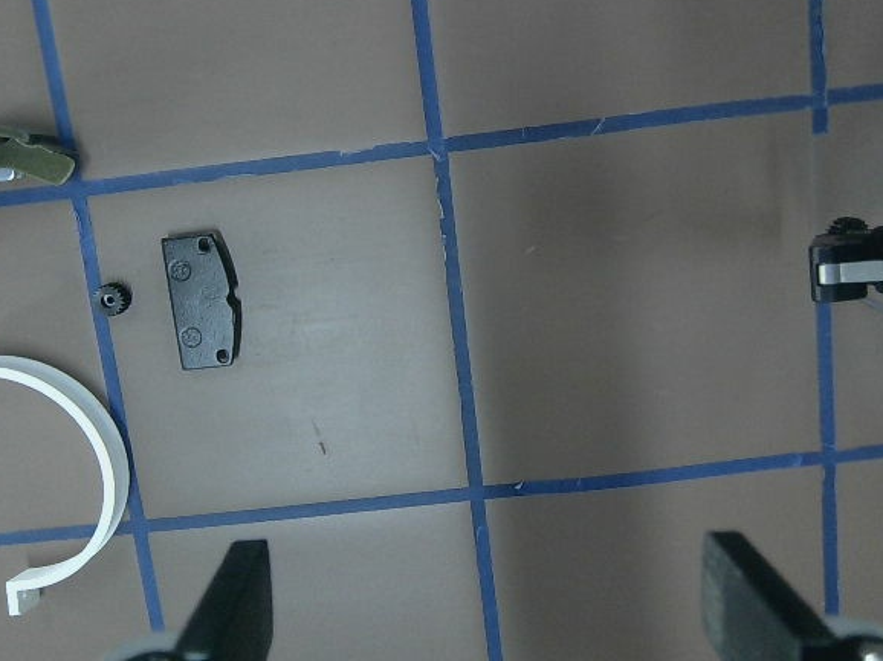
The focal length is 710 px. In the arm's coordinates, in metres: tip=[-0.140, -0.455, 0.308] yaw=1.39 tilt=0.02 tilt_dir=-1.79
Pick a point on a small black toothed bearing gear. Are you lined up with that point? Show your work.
Small black toothed bearing gear: at (113, 298)
Spot straight below the gripper: (457, 329)
Error right in the image ≈ -0.227 m
Error up in the image ≈ 0.028 m
Image right, in the arm's axes = (cos(yaw), sin(yaw)) = (cos(1.39), sin(1.39)) = (0.180, 0.984)
Image up, in the arm's axes = (-sin(yaw), cos(yaw)) = (-0.984, 0.180)
Move = error right · image right + error up · image up = -0.227 · (0.180, 0.984) + 0.028 · (-0.984, 0.180) = (-0.068, -0.218) m
Goal = tip + move = (-0.140, -0.455) + (-0.068, -0.218) = (-0.208, -0.673) m
Distance to move = √((-0.068)² + (-0.218)²) = 0.228 m
Lined up (within 0.02 m)? 0.228 ≥ 0.02, so no
